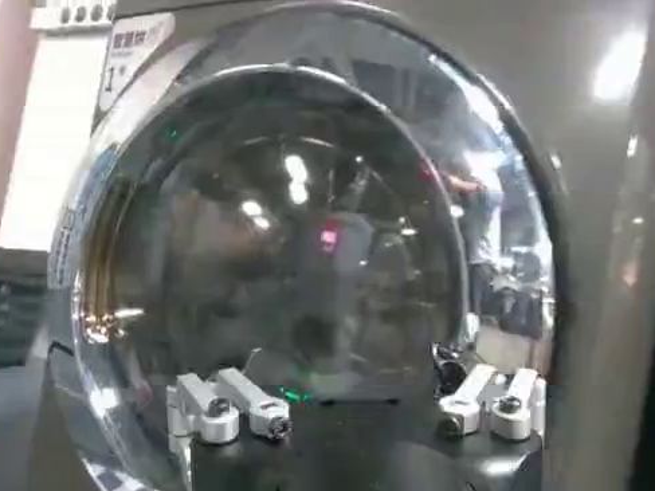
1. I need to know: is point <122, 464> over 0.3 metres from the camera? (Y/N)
Y
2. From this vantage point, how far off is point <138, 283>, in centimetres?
52 centimetres.
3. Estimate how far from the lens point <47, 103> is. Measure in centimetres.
Estimated at 169 centimetres.
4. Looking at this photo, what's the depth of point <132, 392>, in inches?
19 inches, roughly.
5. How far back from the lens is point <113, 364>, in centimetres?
Approximately 49 centimetres.
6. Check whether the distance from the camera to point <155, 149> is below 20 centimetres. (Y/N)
N
